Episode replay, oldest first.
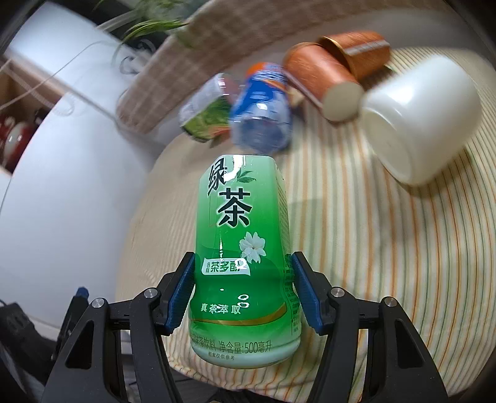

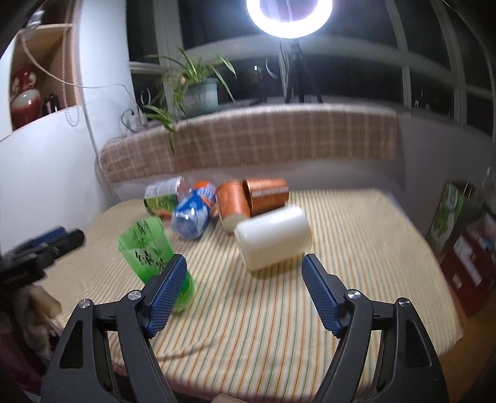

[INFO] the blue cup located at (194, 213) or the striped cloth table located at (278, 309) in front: The striped cloth table.
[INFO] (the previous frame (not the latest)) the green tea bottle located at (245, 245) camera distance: 88 mm.
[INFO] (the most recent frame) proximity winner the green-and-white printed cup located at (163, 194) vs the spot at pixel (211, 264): The spot at pixel (211, 264).
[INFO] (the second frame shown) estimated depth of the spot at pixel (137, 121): 636 mm.
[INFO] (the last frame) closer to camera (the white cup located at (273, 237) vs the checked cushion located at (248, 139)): The white cup.
